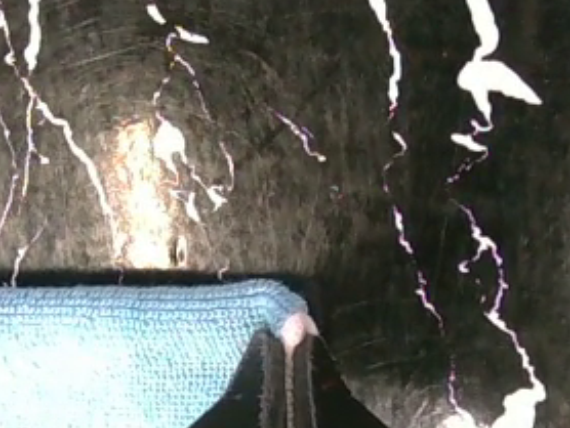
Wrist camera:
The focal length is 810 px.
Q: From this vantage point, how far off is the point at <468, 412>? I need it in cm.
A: 15.0 centimeters
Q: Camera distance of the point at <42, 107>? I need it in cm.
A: 14.8 centimeters
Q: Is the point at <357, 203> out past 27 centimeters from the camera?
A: nope
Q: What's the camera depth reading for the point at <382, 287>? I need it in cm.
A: 14.6 centimeters
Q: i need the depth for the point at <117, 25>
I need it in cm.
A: 14.1 centimeters
